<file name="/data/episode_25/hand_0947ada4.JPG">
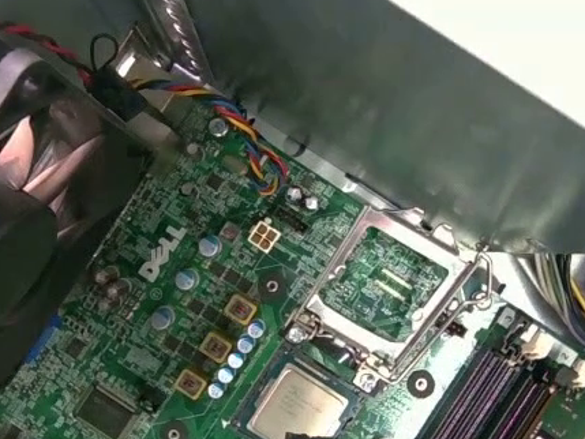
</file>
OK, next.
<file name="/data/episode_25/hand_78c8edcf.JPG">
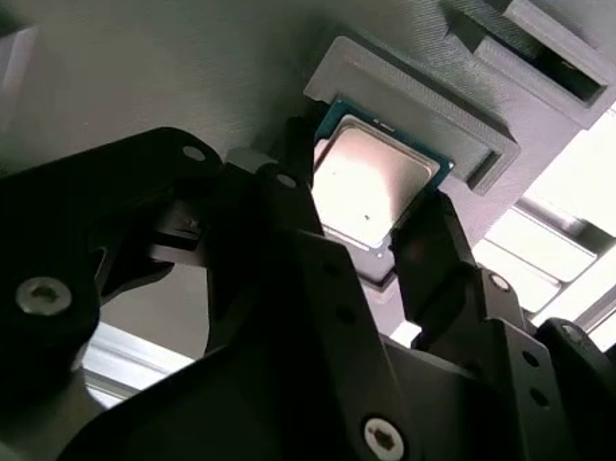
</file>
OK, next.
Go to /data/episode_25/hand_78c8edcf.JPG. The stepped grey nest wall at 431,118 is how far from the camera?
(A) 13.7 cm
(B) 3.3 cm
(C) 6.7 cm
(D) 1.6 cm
A

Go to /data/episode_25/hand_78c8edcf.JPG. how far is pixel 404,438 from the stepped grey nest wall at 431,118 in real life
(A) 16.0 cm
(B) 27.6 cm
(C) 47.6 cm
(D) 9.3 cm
D

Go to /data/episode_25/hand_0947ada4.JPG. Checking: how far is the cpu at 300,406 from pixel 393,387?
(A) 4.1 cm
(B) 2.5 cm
A

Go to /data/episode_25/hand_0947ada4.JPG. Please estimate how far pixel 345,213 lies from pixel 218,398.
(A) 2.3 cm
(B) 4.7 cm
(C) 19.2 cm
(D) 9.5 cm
D

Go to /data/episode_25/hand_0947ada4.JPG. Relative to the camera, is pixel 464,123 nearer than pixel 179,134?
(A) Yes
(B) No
A

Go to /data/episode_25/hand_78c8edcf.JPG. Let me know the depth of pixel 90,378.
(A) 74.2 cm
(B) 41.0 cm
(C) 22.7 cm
C

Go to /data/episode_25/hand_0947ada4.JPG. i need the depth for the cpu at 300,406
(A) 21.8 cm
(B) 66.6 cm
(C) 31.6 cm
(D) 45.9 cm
A

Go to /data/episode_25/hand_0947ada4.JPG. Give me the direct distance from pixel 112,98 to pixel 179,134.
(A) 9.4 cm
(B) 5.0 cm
A

